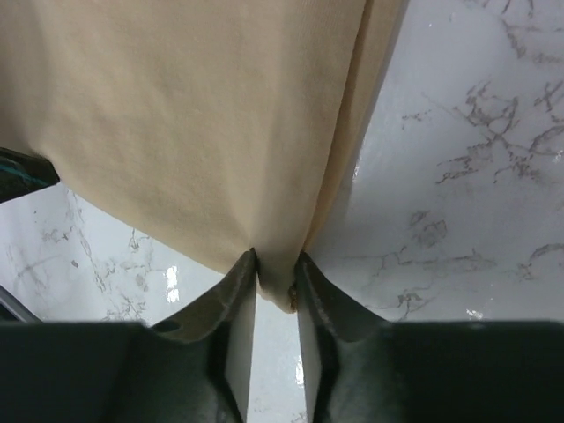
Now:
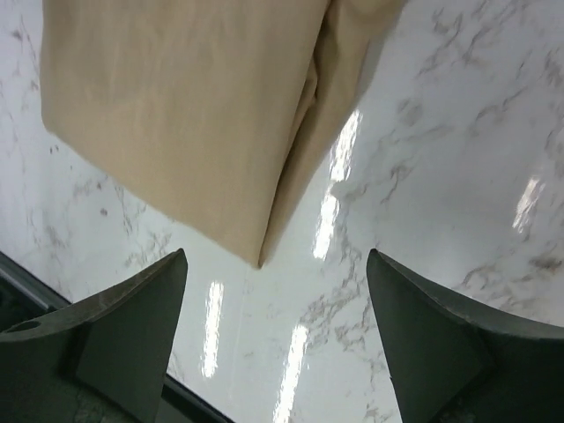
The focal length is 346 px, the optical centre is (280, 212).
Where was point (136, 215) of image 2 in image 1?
[106, 274]
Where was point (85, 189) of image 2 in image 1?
[52, 236]
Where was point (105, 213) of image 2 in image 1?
[76, 265]
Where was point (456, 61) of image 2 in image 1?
[504, 170]
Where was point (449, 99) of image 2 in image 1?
[489, 222]
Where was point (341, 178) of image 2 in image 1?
moved
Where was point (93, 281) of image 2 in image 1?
hidden
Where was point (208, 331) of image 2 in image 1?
hidden
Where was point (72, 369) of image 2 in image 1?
on the gripper
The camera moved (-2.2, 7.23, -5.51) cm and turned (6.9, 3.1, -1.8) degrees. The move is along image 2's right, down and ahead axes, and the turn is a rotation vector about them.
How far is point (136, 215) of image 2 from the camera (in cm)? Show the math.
In image 1: (106, 274)
Lens distortion: small
Without the rotation = (106, 274) rotated by (-6.9, -3.1, 1.8) degrees = (74, 315)
Parallax in y = 315 - 215 = 100 px
Pixels from centre = 315 - 212 = 103 px
Depth = (focal length × move down - pixels from centre × move ahead) / parallax = (346 × 7.23 - 103 × (-5.51)) / 100 = (2501.58 - (-567.53)) / 100 = 3069.11 / 100 = 30.7 cm
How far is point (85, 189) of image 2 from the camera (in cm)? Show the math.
In image 1: (52, 236)
Lens distortion: small
Without the rotation = (52, 236) rotated by (-6.9, -3.1, 1.8) degrees = (19, 272)
Parallax in y = 272 - 189 = 83 px
Pixels from centre = 272 - 212 = 60 px
Depth = (focal length × move down - pixels from centre × move ahead) / parallax = (346 × 7.23 - 60 × (-5.51)) / 83 = (2501.58 - (-330.6)) / 83 = 2832.18 / 83 = 34.1 cm
